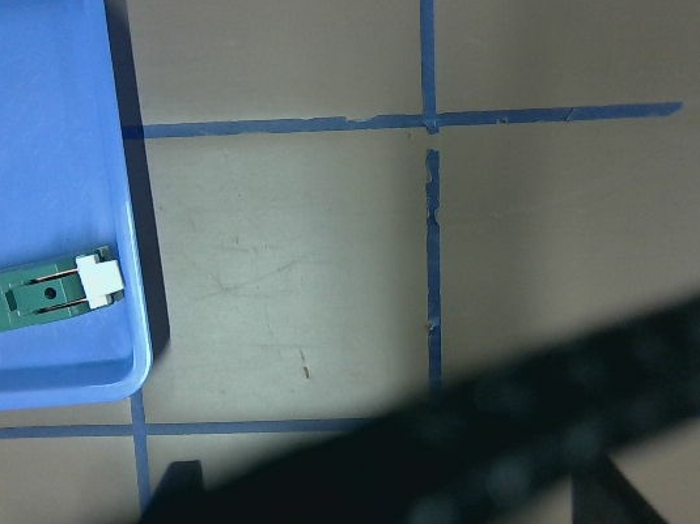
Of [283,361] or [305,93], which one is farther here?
[283,361]

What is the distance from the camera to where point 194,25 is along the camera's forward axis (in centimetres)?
43.8

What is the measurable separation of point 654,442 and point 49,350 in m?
0.491

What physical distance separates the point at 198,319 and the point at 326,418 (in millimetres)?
130

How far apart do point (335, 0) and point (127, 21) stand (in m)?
0.153

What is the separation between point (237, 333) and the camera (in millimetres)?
478

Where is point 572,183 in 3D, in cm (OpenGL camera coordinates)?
(16.7, 5.9, -45.8)

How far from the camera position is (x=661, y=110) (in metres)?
0.448

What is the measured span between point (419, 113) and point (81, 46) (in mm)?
254

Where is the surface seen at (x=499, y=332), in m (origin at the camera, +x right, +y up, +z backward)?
(0.117, -0.055, -0.478)

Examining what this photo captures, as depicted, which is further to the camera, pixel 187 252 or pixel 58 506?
pixel 58 506

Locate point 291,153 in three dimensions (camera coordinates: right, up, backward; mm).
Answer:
(-44, 82, -454)

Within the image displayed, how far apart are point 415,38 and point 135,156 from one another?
0.226 meters

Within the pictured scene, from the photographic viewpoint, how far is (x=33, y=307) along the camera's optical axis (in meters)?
0.430

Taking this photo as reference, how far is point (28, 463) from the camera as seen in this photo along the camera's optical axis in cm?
49.7

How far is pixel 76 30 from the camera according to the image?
437mm

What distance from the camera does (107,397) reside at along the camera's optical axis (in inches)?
17.96

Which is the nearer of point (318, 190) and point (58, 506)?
point (318, 190)

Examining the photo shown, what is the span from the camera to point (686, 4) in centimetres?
43.5

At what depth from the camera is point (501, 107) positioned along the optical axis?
0.448 meters

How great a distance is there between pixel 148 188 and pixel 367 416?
24.8cm
